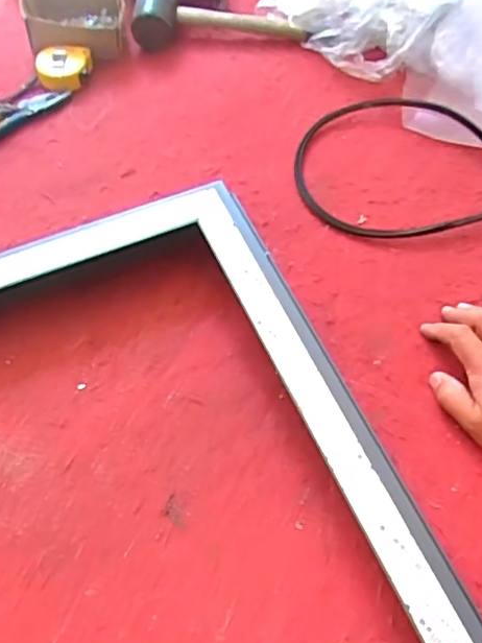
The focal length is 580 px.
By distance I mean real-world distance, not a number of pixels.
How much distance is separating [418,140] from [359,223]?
0.17 meters

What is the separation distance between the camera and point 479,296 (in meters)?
0.65

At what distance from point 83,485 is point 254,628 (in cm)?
19.9

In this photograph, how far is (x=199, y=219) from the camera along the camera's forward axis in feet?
2.03

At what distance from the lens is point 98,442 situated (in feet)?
1.82

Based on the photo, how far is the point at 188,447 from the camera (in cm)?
55.4

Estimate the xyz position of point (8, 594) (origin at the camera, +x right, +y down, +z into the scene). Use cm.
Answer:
(-20.0, 23.5, 48.2)

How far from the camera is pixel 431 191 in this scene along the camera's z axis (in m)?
0.73

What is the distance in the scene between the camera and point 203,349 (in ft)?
2.02

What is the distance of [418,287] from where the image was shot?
2.145 feet

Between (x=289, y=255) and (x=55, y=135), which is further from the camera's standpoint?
(x=55, y=135)

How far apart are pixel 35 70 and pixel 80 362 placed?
488 millimetres

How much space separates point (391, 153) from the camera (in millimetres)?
767

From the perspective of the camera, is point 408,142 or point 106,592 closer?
point 106,592

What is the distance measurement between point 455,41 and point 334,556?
687mm

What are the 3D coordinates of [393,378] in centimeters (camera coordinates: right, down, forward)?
(15.6, 5.9, 59.3)

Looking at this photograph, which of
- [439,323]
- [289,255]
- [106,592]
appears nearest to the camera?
[106,592]

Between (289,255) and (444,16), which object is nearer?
(289,255)

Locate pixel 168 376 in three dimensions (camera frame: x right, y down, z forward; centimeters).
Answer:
(-7.5, 5.7, 59.2)

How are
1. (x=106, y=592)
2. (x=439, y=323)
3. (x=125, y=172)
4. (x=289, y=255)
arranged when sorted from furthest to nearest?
1. (x=125, y=172)
2. (x=289, y=255)
3. (x=439, y=323)
4. (x=106, y=592)

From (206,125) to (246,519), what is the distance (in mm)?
515

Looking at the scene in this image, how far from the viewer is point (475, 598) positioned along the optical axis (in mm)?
482

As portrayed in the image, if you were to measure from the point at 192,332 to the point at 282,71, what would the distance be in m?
0.45
